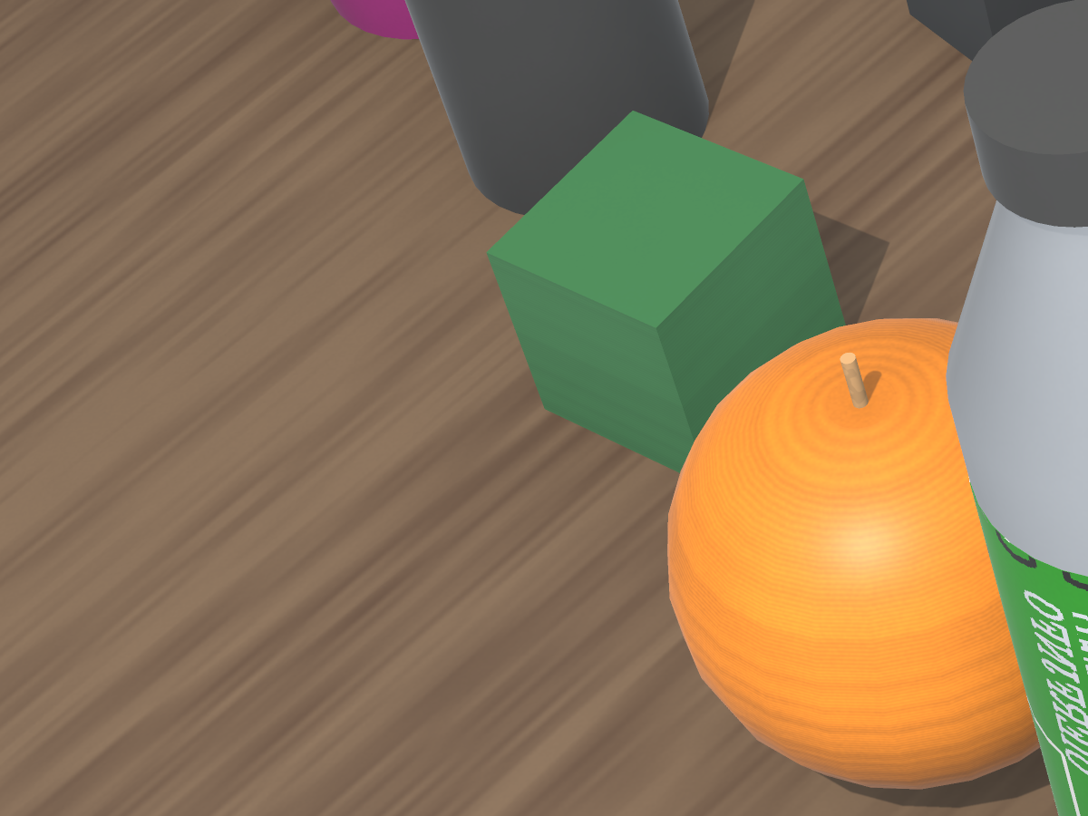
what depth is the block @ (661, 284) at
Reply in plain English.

Judging by eye, the block @ (661, 284) is 0.690 m from the camera.

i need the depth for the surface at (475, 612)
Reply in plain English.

The distance from the camera to the surface at (475, 612) is 0.705 m.

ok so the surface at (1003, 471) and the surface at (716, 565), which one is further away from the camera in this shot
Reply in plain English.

Between the surface at (1003, 471) and the surface at (716, 565), the object deeper in the scene is the surface at (716, 565).

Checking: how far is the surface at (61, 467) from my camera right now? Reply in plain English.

The surface at (61, 467) has a depth from the camera of 0.761 m.

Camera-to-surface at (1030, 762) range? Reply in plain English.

Along the camera's viewing axis, the surface at (1030, 762) is 0.648 m out.

